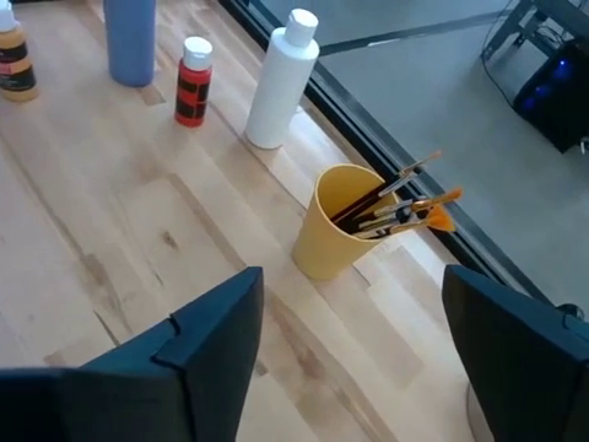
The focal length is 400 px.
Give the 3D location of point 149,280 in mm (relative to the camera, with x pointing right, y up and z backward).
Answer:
(-128, -53, -364)

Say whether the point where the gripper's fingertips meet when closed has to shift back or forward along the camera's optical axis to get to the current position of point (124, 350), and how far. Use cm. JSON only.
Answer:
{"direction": "back", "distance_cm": 4.3}

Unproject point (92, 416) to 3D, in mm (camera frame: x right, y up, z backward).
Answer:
(-20, -19, -41)

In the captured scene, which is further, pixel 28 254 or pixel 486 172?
pixel 486 172

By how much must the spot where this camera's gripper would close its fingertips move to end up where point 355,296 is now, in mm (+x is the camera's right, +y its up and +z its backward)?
(45, -61, -307)

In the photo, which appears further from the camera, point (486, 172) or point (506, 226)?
point (486, 172)

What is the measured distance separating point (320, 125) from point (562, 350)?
504mm

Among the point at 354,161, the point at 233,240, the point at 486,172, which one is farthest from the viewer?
the point at 486,172

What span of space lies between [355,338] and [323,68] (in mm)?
1897

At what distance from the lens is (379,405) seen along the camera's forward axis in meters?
0.36

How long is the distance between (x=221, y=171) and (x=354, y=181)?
159 millimetres

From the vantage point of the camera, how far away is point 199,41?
1.335 ft

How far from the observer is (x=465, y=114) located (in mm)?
2242

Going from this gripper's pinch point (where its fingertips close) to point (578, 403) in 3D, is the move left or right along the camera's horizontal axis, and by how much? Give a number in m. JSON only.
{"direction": "right", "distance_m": 0.023}

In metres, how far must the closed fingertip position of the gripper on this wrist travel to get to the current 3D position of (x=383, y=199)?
0.27

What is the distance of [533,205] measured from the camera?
2.00 metres

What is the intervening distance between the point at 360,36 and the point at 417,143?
0.83 m

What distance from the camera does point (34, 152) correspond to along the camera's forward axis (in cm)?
40.0

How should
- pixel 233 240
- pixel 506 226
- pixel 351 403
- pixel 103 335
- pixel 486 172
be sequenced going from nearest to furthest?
pixel 103 335 → pixel 351 403 → pixel 233 240 → pixel 506 226 → pixel 486 172

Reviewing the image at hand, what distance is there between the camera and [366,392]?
364 millimetres

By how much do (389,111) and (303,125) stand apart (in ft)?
5.41

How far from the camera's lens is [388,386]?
373 mm

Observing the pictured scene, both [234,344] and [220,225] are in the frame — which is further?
[220,225]

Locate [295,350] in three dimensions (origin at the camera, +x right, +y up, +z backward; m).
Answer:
(0.001, -0.118, -0.367)

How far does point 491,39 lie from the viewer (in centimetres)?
267.9

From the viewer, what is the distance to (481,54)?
8.860 feet

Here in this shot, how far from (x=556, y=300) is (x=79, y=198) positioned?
193.9cm
